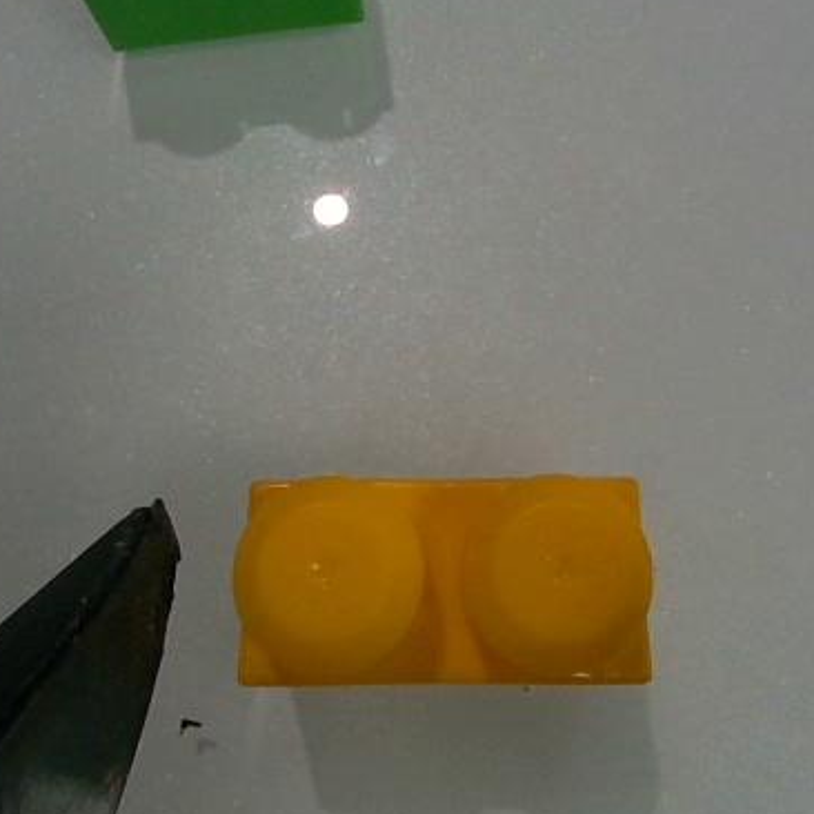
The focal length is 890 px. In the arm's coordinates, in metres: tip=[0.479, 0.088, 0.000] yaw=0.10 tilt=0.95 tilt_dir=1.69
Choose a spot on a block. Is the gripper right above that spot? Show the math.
Block: at (368, 581)
Going straight down, the gripper lands at: (495, 526)
Error right in the image ~ -0.017 m
Error up in the image ~ -0.007 m
Image right, in the arm's axes = (cos(yaw), sin(yaw)) = (cos(0.10), sin(0.10)) = (0.995, 0.100)
Image up, in the arm's axes = (-sin(yaw), cos(yaw)) = (-0.100, 0.995)
Move = error right * image right + error up * image up = -0.017 * (0.995, 0.100) + (-0.007) * (-0.100, 0.995) = (-0.016, -0.009) m
New position = tip + move = (0.479, 0.088) + (-0.016, -0.009) = (0.463, 0.079) m
Length of the move = sqrt((-0.016)**2 + (-0.009)**2) = 0.018 m
Lined up (within 0.02 m)? 0.018 < 0.02, so yes
